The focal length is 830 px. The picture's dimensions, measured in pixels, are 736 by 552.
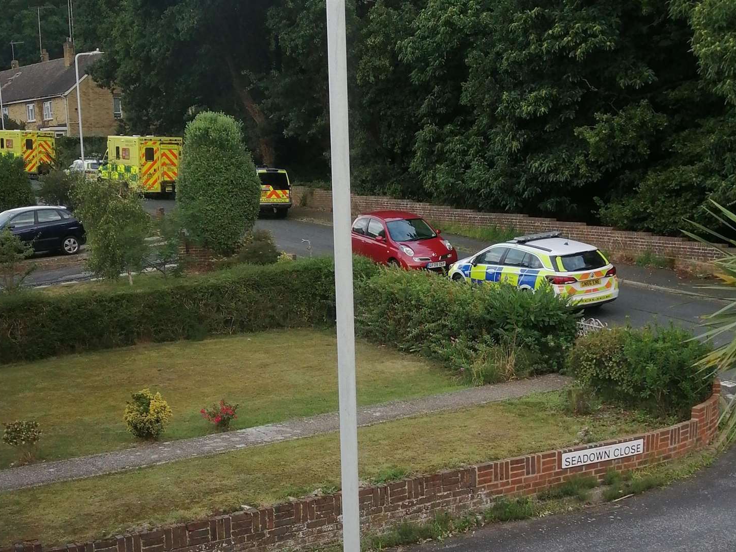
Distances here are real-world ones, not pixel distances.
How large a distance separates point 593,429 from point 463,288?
443 cm

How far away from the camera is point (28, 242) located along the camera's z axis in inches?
801

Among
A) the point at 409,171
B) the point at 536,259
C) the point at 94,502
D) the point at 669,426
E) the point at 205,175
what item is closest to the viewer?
the point at 94,502

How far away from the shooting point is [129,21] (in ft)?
70.8

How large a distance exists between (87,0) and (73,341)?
12551 mm

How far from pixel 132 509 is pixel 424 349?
23.1 feet

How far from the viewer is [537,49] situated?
77.3ft

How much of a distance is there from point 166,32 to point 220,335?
25.9ft

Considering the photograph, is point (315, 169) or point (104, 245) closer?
point (104, 245)

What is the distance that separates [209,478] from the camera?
808 cm

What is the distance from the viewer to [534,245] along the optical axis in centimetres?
1599

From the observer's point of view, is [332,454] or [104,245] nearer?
[332,454]

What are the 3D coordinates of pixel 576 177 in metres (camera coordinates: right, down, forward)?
(6.13, -2.91, 24.32)

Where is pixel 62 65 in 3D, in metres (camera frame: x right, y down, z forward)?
(-7.97, -5.50, 21.54)

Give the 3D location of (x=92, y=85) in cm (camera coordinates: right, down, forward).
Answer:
(-874, -606, 2620)

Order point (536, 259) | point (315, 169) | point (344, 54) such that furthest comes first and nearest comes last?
point (315, 169), point (536, 259), point (344, 54)

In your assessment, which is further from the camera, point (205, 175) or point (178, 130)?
point (178, 130)

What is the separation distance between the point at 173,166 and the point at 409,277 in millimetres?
14044

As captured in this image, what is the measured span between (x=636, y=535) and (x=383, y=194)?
71.7 ft

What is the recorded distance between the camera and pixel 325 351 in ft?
46.8

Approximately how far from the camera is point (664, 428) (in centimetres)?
899

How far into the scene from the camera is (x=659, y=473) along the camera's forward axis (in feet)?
28.1

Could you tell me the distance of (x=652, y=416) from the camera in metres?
9.89
